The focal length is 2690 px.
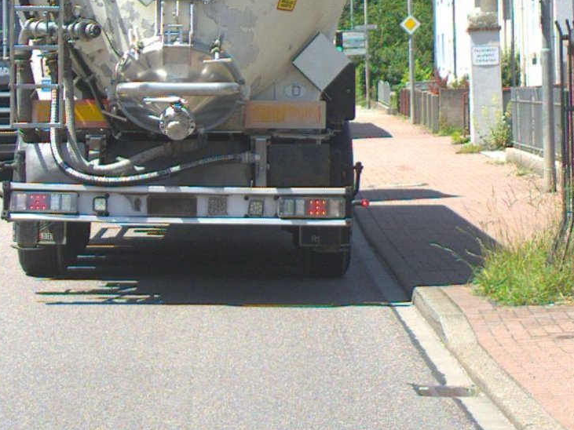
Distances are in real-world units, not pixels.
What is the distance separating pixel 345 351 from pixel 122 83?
3.36m

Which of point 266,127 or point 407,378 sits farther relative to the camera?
point 266,127

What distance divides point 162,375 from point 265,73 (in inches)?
159

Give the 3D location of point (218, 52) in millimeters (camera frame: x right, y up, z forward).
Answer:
(-444, 1052, 17464)

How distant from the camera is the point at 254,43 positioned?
17.7 metres

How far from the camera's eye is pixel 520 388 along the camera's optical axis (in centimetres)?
1348

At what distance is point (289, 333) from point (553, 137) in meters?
23.0

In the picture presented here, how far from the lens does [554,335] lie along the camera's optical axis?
15.6m

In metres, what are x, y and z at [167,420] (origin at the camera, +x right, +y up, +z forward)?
(-0.54, -0.93, 12.32)

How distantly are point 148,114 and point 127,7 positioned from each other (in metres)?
0.86

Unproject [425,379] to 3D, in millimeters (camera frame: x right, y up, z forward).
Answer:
(727, -853, 14196)

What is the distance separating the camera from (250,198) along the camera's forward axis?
17.5 m

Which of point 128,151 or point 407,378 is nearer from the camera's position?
point 407,378

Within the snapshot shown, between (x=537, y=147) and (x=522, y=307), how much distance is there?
24.7 m

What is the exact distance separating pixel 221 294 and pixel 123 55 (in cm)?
222

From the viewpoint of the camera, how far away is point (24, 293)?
19.0 meters

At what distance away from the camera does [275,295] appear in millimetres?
19133

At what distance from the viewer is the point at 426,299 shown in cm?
1887

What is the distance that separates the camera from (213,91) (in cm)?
1719

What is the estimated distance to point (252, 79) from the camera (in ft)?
57.8
